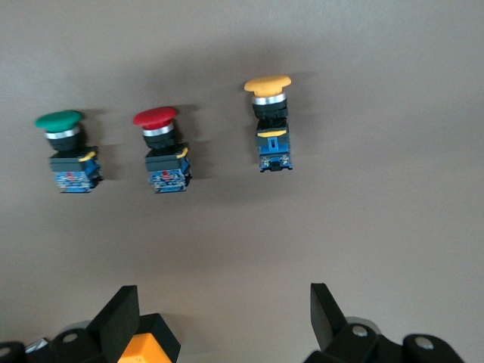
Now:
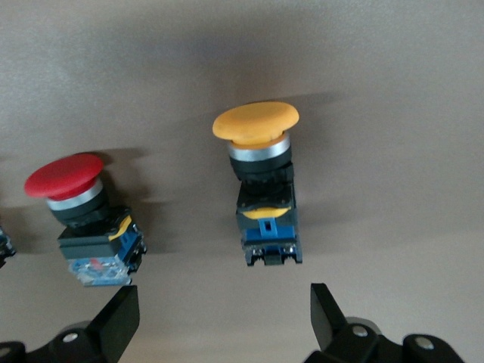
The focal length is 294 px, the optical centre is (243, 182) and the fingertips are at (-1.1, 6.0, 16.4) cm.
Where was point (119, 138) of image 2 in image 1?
[184, 98]
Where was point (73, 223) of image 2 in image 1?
[157, 145]
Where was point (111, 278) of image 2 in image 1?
[173, 186]
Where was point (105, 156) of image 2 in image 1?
[175, 109]
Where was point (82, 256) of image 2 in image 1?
[158, 169]
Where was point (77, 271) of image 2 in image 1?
[152, 181]
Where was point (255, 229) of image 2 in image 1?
[266, 146]
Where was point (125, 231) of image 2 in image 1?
[185, 155]
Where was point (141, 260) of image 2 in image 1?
[189, 182]
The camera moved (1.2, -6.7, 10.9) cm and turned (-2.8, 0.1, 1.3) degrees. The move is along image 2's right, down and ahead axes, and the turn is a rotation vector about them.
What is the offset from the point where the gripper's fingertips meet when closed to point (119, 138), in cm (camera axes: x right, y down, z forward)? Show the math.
Match in image 1: (184, 98)
Lens distortion: small
Without the rotation = (184, 98) rotated by (2.8, -0.1, -1.3) degrees = (180, 84)
Shift in x = 180 - 119 = 61 px
Pixels from centre = 180 - 243 = -63 px
Depth = (focal length · move right - pixels from centre · move ahead) / shift = (294 · 1.2 - (-63) · 10.9) / 61 = (352.8 - (-686.7)) / 61 = 1039.5 / 61 = 17.0 cm
Right of the camera = (x - centre x) · depth / focal length = (119 - 243) · 17.0 / 294 = -7.2 cm
Down from the camera = (y - centre y) · depth / focal length = (138 - 182) · 17.0 / 294 = -2.5 cm
From the fingertips = (right, down, depth) - fingertips = (-7.2, -2.5, 17.0) - (-1.1, 6.0, 16.4) = (-6.1, -8.5, 0.6) cm
If I closed now, would that point be between the fingertips? no
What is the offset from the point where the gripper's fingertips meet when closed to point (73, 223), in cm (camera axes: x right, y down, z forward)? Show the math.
Match in image 1: (157, 145)
Lens distortion: small
Without the rotation = (157, 145) rotated by (2.8, -0.1, -1.3) degrees = (155, 132)
Shift in y = 132 - 223 = -91 px
Pixels from centre = 132 - 182 = -50 px
Depth = (focal length · move down - pixels from centre · move ahead) / shift = (294 · (-6.7) - (-50) · 10.9) / (-91) = (-1969.8 - (-545)) / (-91) = -1424.8 / (-91) = 15.7 cm
Right of the camera = (x - centre x) · depth / focal length = (73 - 243) · 15.7 / 294 = -9.1 cm
Down from the camera = (y - centre y) · depth / focal length = (223 - 182) · 15.7 / 294 = 2.2 cm
From the fingertips = (right, down, depth) - fingertips = (-9.1, 2.2, 15.7) - (-1.1, 6.0, 16.4) = (-8.0, -3.8, -0.7) cm
If I closed now, would that point be between the fingertips? no
